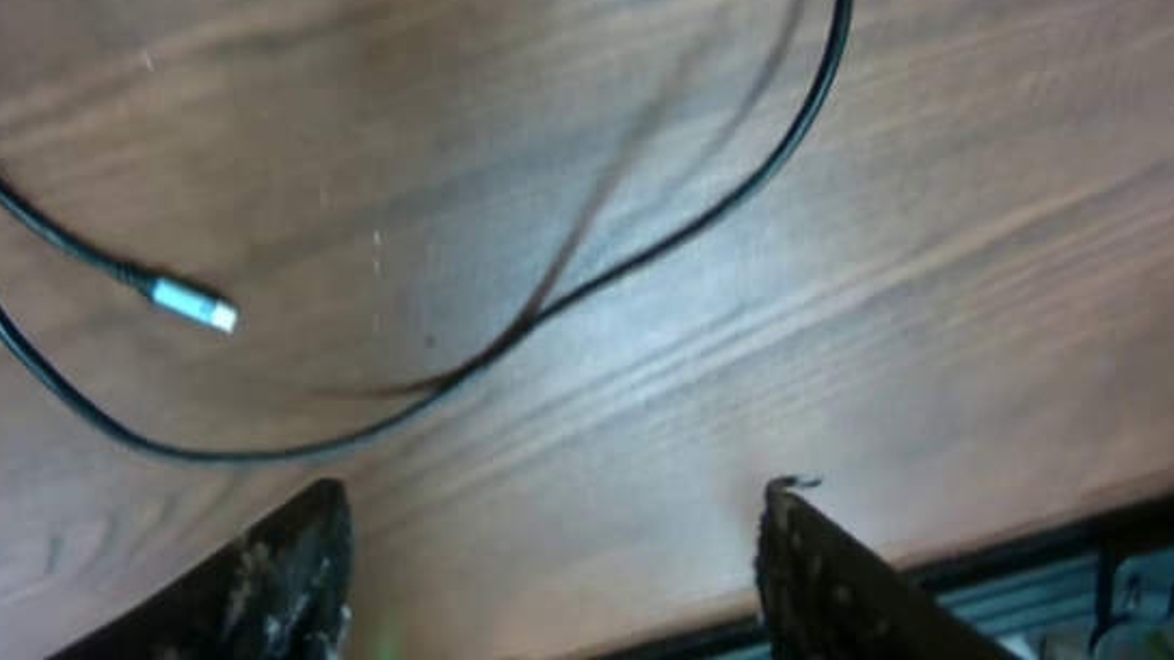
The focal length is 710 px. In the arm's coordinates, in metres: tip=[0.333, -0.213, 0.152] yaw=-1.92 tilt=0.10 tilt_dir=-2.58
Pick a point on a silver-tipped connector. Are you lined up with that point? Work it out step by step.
Silver-tipped connector: pixel (176, 295)
Going straight down, the gripper lands at: (524, 136)
Offset right in the image: about -0.124 m
Offset up in the image: about -0.056 m
Image right, in the arm's axes = (cos(yaw), sin(yaw)) = (cos(-1.92), sin(-1.92)) = (-0.342, -0.940)
Image up, in the arm's axes = (-sin(yaw), cos(yaw)) = (0.940, -0.342)
Move = offset right * image right + offset up * image up = -0.124 * (-0.342, -0.940) + (-0.056) * (0.940, -0.342) = (-0.010, 0.136) m
Target = tip + move = (0.333, -0.213) + (-0.010, 0.136) = (0.323, -0.077) m
Length of the move = sqrt((-0.010)^2 + 0.136^2) = 0.136 m
Lined up (within 0.02 m)? 0.136 >= 0.02, so no
